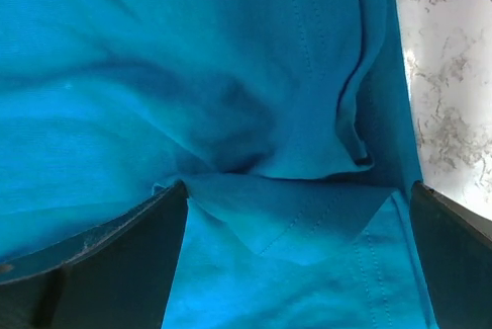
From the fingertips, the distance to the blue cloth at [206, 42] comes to 6.4 cm.
